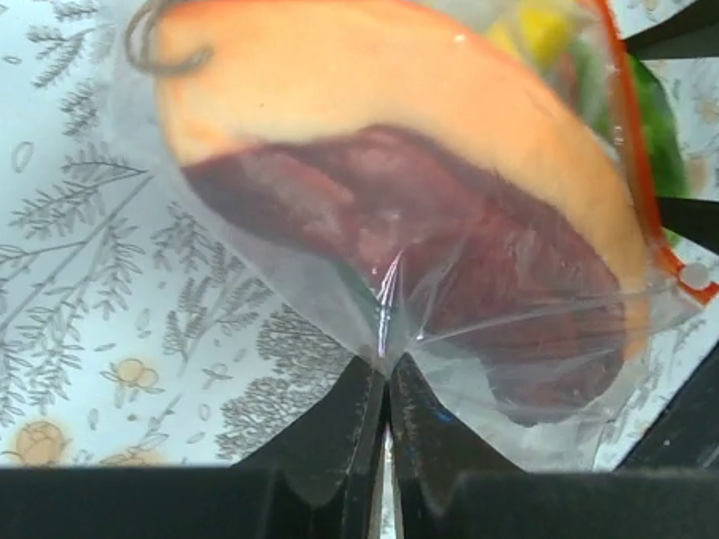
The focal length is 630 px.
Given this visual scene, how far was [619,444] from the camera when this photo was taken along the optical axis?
397 mm

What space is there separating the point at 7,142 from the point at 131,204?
0.05 metres

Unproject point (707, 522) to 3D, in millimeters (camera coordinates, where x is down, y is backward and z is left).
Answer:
(13, -30, -17)

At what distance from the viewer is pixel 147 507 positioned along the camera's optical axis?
31mm

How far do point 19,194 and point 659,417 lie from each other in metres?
0.40

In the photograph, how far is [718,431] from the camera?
17.39 inches

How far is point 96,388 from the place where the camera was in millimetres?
259

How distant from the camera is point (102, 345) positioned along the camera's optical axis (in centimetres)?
25.8

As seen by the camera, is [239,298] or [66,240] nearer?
[66,240]

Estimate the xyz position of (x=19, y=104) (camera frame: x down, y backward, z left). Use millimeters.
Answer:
(-60, -234, 124)

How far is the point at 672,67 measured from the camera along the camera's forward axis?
36.7cm

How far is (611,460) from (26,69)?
38.4cm

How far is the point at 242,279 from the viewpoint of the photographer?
0.28 metres

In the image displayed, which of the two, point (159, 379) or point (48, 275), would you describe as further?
point (159, 379)

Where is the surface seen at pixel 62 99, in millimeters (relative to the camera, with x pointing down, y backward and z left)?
(-63, -239, 111)

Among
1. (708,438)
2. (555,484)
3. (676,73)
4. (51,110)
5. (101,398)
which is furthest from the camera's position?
(708,438)

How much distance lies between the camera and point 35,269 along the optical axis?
0.24m

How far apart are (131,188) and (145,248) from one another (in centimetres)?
2.5

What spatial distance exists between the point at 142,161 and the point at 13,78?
0.05 m

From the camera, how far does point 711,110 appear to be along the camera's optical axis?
387 mm

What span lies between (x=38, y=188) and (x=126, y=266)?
0.04 metres

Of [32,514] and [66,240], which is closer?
[32,514]

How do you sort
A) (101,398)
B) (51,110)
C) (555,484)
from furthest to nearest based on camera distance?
1. (101,398)
2. (51,110)
3. (555,484)
